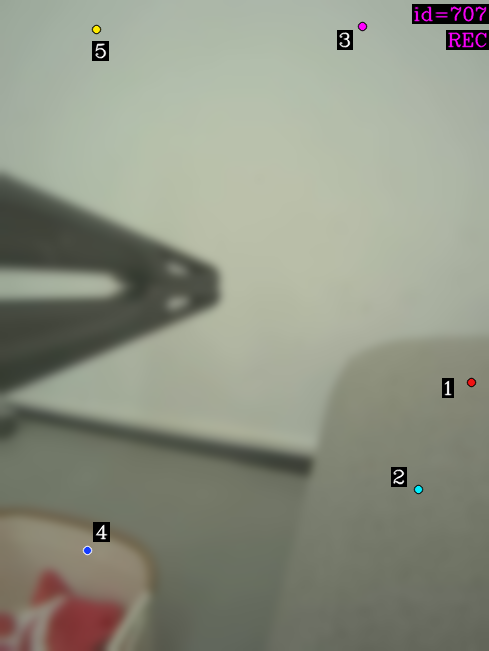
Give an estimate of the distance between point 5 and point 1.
approximately 94.2 cm
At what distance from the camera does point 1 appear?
approximately 27.1 cm
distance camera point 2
approximately 17.7 cm
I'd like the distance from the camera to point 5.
approximately 64.0 cm
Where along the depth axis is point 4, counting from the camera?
approximately 41.6 cm
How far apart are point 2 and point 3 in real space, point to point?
approximately 64.1 cm
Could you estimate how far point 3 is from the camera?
approximately 48.3 cm
